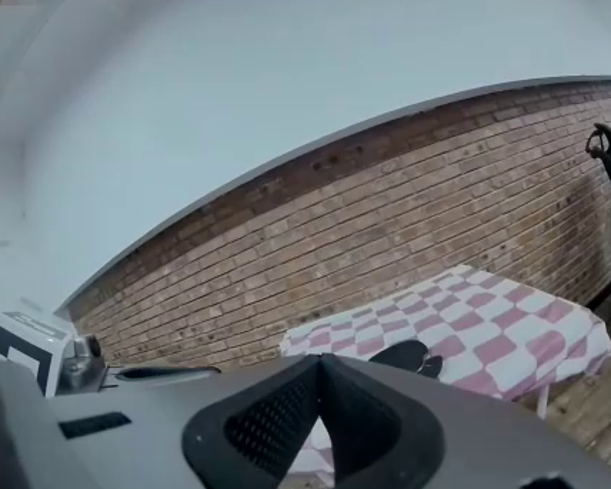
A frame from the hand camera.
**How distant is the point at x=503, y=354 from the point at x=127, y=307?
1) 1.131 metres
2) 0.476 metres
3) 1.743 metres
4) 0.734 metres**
3

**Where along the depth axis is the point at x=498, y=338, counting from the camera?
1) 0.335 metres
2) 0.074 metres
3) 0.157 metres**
1

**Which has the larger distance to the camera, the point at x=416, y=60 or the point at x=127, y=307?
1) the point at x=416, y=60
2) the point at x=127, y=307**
2

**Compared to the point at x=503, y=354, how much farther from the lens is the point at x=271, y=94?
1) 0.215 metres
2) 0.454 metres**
2

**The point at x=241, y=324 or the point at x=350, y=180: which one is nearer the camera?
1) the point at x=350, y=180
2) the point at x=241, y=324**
1

